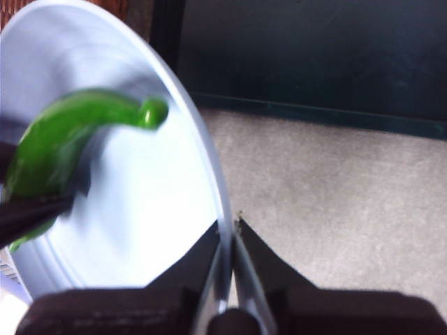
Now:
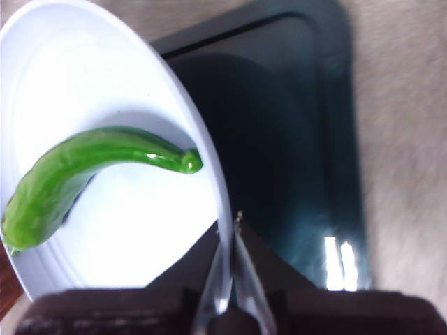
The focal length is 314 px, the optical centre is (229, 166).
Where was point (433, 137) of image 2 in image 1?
out of view
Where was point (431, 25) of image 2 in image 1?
out of view
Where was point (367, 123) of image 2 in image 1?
out of view
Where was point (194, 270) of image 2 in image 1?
on the gripper
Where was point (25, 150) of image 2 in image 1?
out of view
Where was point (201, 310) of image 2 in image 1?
on the gripper
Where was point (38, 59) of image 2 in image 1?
out of view
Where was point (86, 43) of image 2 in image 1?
out of view
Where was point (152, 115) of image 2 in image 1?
out of view
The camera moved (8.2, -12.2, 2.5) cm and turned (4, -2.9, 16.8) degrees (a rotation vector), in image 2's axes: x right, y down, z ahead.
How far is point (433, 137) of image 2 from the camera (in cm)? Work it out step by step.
In image 1: out of view, so can't triangulate
Depth: about 12.6 cm
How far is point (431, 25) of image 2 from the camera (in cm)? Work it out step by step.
In image 1: out of view, so can't triangulate
Depth: about 12.3 cm
